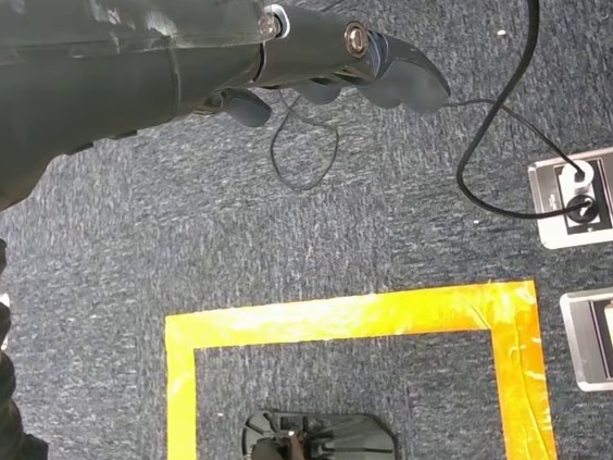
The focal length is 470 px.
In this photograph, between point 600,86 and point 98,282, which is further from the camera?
point 98,282

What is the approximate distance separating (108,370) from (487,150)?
69.8cm

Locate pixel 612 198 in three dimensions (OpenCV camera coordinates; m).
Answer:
(0.350, -0.036, 0.519)

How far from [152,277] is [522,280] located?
57.0 centimetres

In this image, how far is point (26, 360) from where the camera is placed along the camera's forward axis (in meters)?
0.896

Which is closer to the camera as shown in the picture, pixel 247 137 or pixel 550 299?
pixel 550 299

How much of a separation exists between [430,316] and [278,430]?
0.258 metres

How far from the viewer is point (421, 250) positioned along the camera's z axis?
1.981 ft

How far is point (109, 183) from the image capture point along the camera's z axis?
0.867 m

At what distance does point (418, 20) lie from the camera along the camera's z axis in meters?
0.653

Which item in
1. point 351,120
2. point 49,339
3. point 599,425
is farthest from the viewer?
point 49,339

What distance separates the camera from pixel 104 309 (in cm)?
83.0

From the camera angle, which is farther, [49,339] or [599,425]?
[49,339]

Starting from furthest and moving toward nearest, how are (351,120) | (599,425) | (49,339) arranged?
(49,339), (351,120), (599,425)

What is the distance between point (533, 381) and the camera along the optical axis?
0.528 metres

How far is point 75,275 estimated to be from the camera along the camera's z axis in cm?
87.2

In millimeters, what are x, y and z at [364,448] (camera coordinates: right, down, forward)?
(74, 278, 589)

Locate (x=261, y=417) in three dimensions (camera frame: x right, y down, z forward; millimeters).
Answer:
(-62, 260, 651)

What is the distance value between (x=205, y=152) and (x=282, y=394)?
0.401m

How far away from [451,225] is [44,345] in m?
0.763

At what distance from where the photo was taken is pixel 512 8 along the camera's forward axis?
602 mm

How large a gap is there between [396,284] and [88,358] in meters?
0.566

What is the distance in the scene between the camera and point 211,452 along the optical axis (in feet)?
2.294
